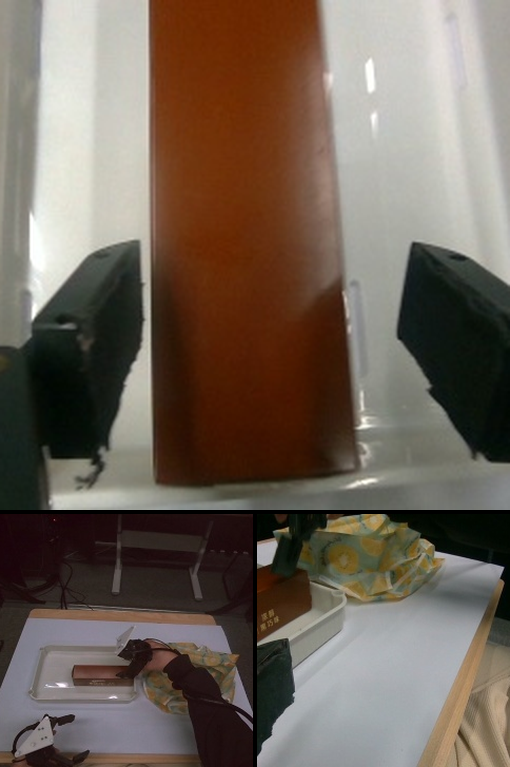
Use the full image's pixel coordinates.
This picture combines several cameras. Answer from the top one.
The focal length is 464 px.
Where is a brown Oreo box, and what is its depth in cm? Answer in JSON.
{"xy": [245, 213], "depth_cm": 11.8}
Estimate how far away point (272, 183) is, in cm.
12.0
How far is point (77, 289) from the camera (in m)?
0.076
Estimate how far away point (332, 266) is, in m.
0.117
